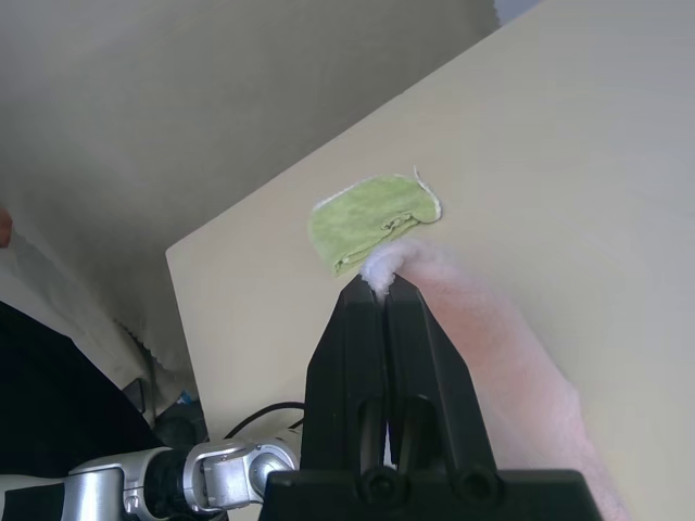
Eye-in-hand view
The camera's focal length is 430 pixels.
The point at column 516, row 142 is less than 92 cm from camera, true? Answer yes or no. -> Yes
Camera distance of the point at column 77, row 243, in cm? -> The point at column 77, row 243 sits about 108.1 cm away.
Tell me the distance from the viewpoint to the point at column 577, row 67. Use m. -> About 0.600 m from the camera.
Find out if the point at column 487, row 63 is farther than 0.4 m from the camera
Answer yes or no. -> Yes
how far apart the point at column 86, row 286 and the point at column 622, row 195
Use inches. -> roughly 47.9 in
